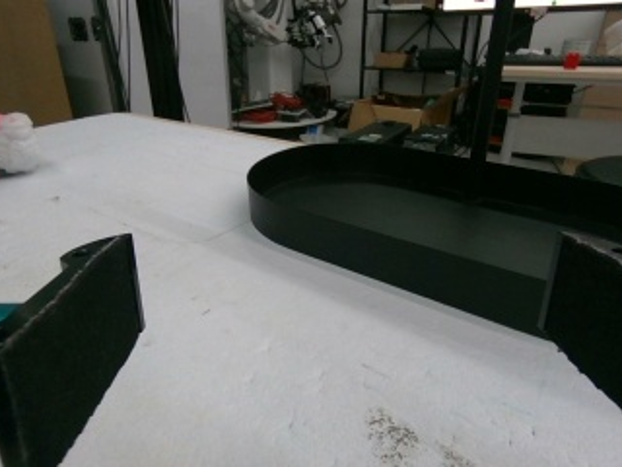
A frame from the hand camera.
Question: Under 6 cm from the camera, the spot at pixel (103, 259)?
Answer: no

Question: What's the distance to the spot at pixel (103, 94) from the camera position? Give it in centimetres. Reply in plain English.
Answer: Depth: 215.7 cm.

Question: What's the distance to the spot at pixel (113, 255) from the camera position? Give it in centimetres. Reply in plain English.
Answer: It's roughly 8.0 cm from the lens.

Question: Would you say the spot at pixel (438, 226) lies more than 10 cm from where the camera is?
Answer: yes

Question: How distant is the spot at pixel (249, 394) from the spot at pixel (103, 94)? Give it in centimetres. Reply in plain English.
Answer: Around 238.8 cm.

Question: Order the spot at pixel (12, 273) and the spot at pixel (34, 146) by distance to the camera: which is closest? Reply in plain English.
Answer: The spot at pixel (12, 273) is closer to the camera.

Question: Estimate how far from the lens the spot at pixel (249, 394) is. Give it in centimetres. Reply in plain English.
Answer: 16.7 cm, roughly.

